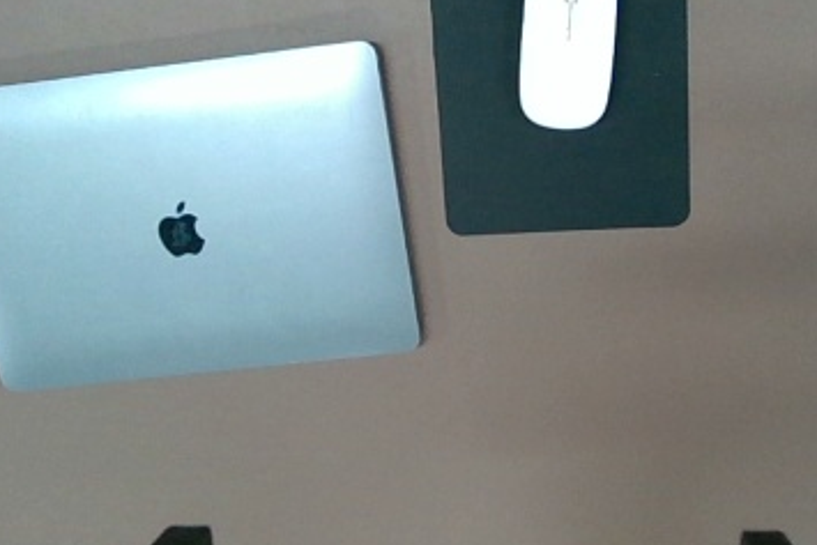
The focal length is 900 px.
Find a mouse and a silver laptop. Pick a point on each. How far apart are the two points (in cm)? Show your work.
Mouse: pixel (567, 28), depth ≈ 56.4 cm
Silver laptop: pixel (169, 219), depth ≈ 60.2 cm
Difference across the image ≈ 29.3 cm
Depth difference = 60.2 - 56.4 = 3.8 cm
Straight-line distance = sqrt(difference across the image^2 + depth difference^2) = sqrt(29.3^2 + 3.8^2) = 29.5 cm
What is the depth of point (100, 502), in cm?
66.1
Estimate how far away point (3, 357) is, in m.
0.633
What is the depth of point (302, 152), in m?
0.589
